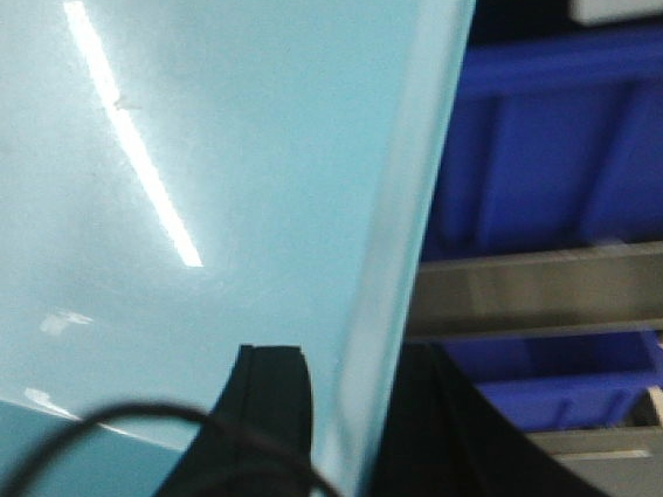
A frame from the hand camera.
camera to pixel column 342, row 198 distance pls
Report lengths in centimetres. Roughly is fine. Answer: 20 centimetres
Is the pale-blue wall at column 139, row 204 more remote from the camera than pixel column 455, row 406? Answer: yes
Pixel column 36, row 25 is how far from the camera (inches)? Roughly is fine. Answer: 8 inches
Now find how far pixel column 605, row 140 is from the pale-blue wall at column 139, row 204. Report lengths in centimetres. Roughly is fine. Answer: 27 centimetres
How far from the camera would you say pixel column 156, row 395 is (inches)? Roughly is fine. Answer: 9 inches
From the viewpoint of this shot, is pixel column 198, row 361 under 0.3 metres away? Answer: yes
